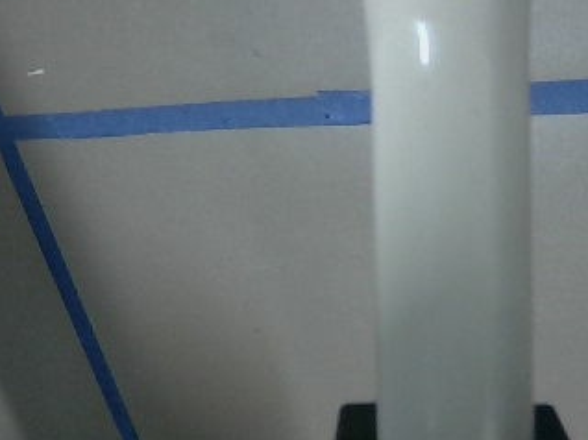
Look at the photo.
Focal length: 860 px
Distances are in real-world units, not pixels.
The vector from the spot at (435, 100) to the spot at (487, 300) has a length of 29 mm.
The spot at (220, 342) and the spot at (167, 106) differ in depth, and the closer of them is the spot at (167, 106).
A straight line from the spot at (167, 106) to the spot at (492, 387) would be 188 mm long.
